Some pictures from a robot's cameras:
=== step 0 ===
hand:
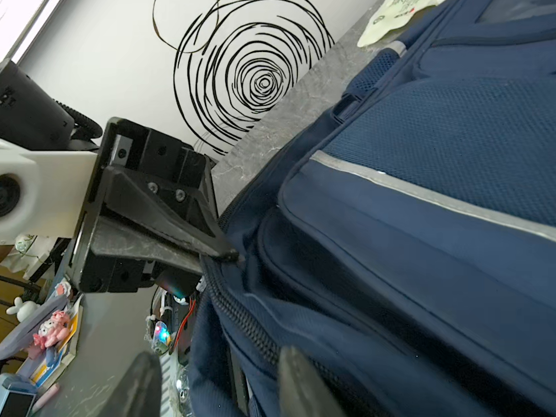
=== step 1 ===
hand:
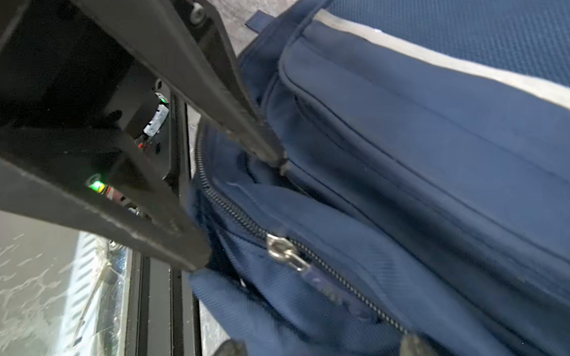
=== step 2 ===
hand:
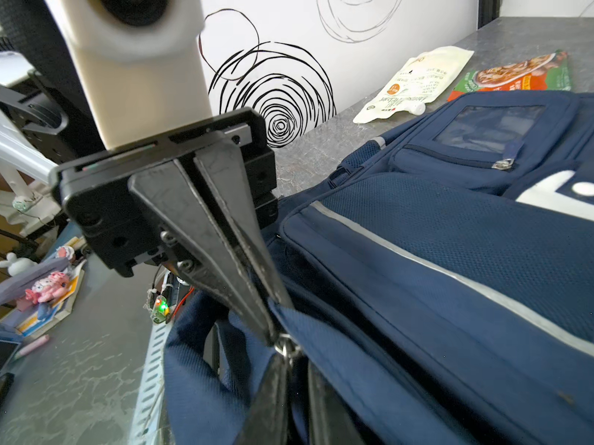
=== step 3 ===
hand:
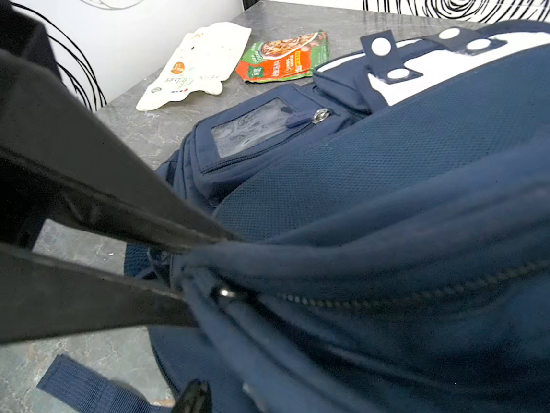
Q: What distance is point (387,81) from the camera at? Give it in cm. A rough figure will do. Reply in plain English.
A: From the viewpoint of this photo, point (387,81) is 26 centimetres away.
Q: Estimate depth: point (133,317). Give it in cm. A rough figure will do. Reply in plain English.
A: Point (133,317) appears at a camera distance of 8 centimetres.
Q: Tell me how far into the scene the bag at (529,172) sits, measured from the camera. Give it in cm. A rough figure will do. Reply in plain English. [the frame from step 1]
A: Relative to the camera, the bag at (529,172) sits at a depth of 9 centimetres.
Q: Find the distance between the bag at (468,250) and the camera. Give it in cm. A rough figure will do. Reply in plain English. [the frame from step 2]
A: The camera is separated from the bag at (468,250) by 15 centimetres.
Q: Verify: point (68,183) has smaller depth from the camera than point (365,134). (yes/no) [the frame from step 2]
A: yes
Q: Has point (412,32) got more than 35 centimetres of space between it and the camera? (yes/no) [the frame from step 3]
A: yes
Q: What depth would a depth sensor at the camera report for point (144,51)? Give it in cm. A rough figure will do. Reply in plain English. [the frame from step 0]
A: The camera is separated from point (144,51) by 56 centimetres.
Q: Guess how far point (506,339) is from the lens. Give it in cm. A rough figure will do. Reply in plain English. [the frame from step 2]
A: The picture puts point (506,339) at a depth of 10 centimetres.
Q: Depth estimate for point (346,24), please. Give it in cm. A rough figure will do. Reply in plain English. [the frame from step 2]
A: The picture puts point (346,24) at a depth of 54 centimetres.
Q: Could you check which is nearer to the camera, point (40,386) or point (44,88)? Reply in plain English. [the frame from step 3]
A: Between point (40,386) and point (44,88), the one closer to the camera is point (44,88).
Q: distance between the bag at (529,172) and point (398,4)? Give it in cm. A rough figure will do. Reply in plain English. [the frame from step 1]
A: The estimated distance from point (398,4) to the bag at (529,172) is 12 centimetres.
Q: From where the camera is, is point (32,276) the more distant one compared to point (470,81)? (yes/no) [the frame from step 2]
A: yes
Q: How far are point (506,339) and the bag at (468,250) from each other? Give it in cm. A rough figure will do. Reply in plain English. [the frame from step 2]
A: Measured point to point, point (506,339) and the bag at (468,250) are 5 centimetres apart.
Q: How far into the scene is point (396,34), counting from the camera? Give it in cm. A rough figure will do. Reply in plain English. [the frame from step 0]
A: The camera depth at point (396,34) is 47 centimetres.
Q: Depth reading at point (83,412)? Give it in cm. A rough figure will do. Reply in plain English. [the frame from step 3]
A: In camera coordinates, point (83,412) has a depth of 23 centimetres.
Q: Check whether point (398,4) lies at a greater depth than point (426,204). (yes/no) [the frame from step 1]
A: yes
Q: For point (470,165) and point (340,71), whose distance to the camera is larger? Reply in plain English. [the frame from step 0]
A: Comparing point (470,165) with point (340,71), the object at greater depth is point (340,71).
